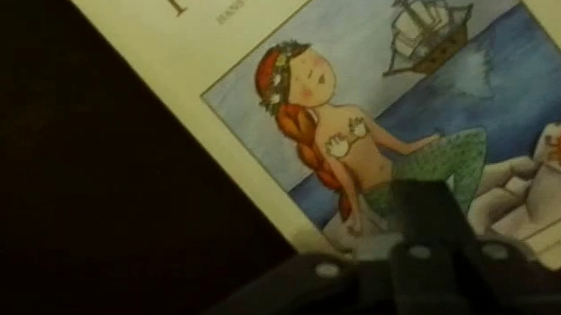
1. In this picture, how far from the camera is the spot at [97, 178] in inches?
approximately 10.5 inches
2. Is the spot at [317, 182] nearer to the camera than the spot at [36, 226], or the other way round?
the spot at [317, 182]
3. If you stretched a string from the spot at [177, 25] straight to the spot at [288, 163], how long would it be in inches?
approximately 2.5 inches
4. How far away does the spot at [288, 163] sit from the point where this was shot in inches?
approximately 9.3 inches
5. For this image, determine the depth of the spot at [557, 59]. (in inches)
approximately 7.9 inches
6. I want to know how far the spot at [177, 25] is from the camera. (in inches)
approximately 9.2 inches
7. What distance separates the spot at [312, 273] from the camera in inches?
approximately 4.7 inches
